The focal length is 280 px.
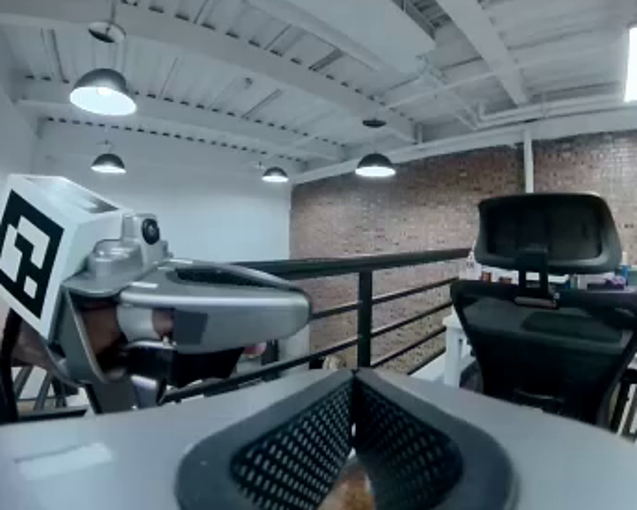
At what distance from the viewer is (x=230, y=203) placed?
5916mm

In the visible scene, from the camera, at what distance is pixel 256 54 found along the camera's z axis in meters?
2.45

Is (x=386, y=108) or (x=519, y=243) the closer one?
(x=519, y=243)

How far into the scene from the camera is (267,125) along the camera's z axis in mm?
4564

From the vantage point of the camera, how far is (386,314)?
16.051 ft

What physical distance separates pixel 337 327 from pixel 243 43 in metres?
5.01

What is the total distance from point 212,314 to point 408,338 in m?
4.54

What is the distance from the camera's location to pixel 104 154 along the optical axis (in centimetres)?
356.6

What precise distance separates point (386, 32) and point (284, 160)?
4585mm

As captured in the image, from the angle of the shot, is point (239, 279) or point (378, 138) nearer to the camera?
point (239, 279)

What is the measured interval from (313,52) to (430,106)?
193.5 cm

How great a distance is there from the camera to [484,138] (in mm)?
3299

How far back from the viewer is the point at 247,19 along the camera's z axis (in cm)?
202.9

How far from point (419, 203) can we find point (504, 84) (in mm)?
2287

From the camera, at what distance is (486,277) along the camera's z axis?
1577mm

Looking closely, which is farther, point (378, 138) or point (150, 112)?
point (378, 138)

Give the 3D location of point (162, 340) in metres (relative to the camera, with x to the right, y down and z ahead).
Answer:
(-0.090, 0.049, 0.151)

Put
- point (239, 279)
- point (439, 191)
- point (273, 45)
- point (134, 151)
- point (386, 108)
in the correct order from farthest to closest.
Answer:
point (134, 151) > point (439, 191) > point (386, 108) > point (273, 45) > point (239, 279)

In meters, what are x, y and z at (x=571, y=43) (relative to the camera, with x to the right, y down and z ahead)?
(2.352, -2.015, 1.581)

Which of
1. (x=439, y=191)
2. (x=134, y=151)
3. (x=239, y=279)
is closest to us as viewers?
(x=239, y=279)

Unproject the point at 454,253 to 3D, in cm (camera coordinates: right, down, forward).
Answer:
(96.6, -0.5, 184.4)

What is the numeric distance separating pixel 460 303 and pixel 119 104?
261.0 centimetres

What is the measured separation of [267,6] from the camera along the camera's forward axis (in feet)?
5.12
